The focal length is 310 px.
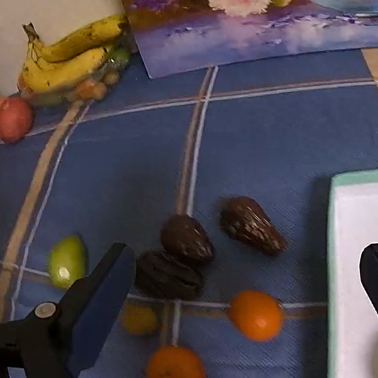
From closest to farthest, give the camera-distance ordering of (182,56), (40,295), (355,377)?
1. (355,377)
2. (40,295)
3. (182,56)

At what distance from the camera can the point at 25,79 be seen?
0.45 metres

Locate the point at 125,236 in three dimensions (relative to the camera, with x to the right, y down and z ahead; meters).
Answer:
(-0.061, 0.045, 0.285)

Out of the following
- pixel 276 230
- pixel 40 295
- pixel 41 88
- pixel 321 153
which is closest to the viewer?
pixel 276 230

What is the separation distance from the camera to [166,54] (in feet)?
1.28

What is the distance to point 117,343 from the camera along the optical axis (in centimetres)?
23.0

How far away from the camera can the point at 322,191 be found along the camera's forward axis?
23.4cm

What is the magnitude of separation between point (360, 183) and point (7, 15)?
63.3 centimetres

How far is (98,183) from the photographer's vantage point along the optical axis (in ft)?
1.11

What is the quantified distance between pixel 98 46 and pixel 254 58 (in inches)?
9.22

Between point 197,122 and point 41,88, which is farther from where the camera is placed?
point 41,88

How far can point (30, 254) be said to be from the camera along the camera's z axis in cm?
32.1

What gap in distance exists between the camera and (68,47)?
0.42 m

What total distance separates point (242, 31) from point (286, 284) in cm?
29.9

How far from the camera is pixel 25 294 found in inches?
11.51

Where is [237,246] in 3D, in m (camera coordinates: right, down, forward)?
(0.038, 0.046, 0.239)

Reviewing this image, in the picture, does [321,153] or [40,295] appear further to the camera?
[40,295]

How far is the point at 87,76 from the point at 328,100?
33.5cm

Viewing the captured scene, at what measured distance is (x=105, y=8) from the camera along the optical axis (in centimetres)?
43.0

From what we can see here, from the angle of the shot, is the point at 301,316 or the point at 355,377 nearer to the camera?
the point at 355,377

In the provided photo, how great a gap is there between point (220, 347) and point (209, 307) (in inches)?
1.28

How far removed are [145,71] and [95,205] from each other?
0.773ft

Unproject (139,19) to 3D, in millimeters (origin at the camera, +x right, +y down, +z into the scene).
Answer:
(-75, -222, 360)
